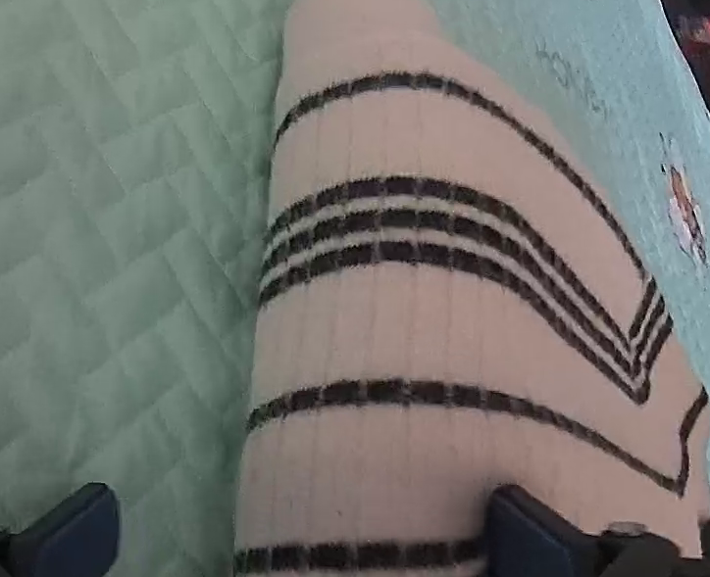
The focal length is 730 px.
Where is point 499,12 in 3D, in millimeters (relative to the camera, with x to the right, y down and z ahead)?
(90, -169, 419)

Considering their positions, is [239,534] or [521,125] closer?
[239,534]

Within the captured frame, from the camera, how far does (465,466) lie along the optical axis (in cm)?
14.3

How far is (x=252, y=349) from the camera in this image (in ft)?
0.602

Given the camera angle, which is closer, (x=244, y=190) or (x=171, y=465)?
(x=171, y=465)

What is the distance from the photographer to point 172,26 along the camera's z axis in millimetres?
193

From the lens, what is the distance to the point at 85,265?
0.151 m

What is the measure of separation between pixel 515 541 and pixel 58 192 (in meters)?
0.118

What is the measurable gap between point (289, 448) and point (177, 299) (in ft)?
0.155

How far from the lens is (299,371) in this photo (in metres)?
0.153

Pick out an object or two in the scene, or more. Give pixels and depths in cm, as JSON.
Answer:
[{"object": "striped sweater", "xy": [441, 321], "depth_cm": 15.6}]

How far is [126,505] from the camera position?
0.144 m

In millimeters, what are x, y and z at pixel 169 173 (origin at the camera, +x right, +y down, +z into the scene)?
(-46, -29, 177)

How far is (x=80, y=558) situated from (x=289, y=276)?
0.080 metres

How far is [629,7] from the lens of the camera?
2.587 feet

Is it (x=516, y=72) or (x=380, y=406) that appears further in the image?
(x=516, y=72)

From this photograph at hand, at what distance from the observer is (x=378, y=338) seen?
0.153 meters

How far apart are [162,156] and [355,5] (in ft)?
0.286
